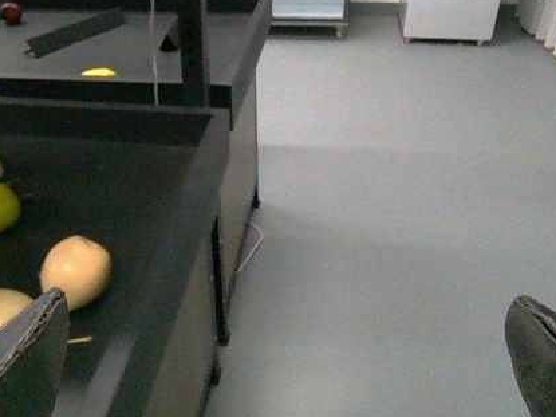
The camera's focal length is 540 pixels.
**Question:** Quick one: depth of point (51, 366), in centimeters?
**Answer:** 9 cm

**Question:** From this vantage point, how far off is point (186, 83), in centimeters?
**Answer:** 94 cm

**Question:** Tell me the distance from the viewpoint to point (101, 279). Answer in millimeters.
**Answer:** 663 mm

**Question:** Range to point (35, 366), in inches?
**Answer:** 3 in

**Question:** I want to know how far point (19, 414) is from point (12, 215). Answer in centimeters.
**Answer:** 76 cm

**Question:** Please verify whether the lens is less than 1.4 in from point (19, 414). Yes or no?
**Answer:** no

